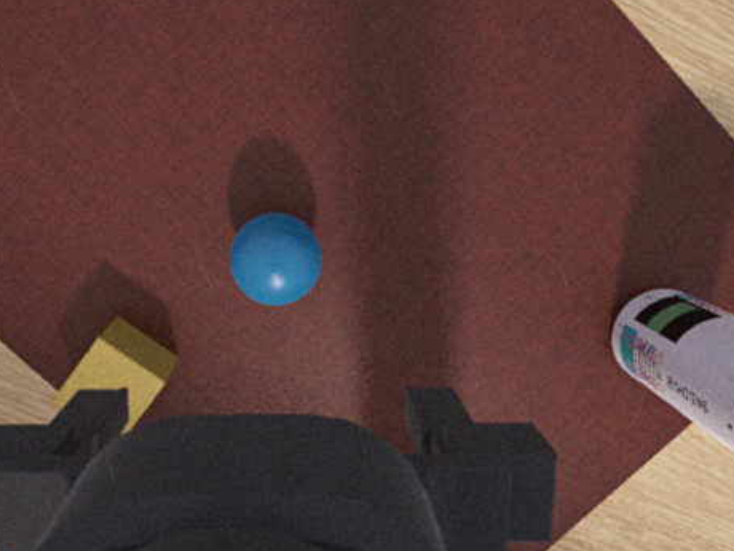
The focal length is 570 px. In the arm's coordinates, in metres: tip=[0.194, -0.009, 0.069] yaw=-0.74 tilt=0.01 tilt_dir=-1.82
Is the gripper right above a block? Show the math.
Block: at (122, 366)
Where the gripper would land: (281, 269)
Error right in the image ≈ -0.099 m
Error up in the image ≈ -0.066 m
Image right, in the arm's axes = (cos(yaw), sin(yaw)) = (cos(-0.74), sin(-0.74)) = (0.738, -0.674)
Image up, in the arm's axes = (-sin(yaw), cos(yaw)) = (0.674, 0.738)
Move = error right × image right + error up × image up = -0.099 × (0.738, -0.674) + (-0.066) × (0.674, 0.738) = (-0.118, 0.018) m
New position = tip + move = (0.194, -0.009) + (-0.118, 0.018) = (0.076, 0.009) m
Distance to move = √((-0.118)² + 0.018²) = 0.119 m
Lined up (within 0.02 m)? 0.119 ≥ 0.02, so no
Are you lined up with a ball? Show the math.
Ball: at (275, 259)
Where the gripper would land: (281, 269)
Error right in the image ≈ -0.004 m
Error up in the image ≈ 0.006 m
Image right, in the arm's axes = (cos(yaw), sin(yaw)) = (cos(-0.74), sin(-0.74)) = (0.738, -0.674)
Image up, in the arm's axes = (-sin(yaw), cos(yaw)) = (0.674, 0.738)
Move = error right × image right + error up × image up = -0.004 × (0.738, -0.674) + 0.006 × (0.674, 0.738) = (0.001, 0.007) m
New position = tip + move = (0.194, -0.009) + (0.001, 0.007) = (0.195, -0.002) m
Distance to move = √(0.001² + 0.007²) = 0.007 m
Lined up (within 0.02 m)? 0.007 < 0.02, so yes
